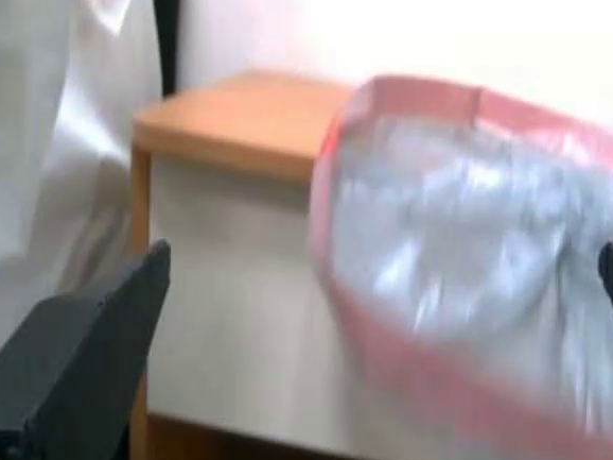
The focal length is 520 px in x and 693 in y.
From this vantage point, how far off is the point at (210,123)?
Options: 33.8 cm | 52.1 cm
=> 33.8 cm
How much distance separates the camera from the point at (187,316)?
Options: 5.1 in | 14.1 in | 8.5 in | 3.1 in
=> 14.1 in
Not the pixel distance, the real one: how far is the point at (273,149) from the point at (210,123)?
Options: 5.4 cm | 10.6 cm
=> 5.4 cm
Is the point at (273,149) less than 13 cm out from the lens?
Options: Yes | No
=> No
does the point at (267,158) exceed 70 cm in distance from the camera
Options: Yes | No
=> No
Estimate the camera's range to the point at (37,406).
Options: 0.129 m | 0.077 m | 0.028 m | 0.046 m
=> 0.077 m
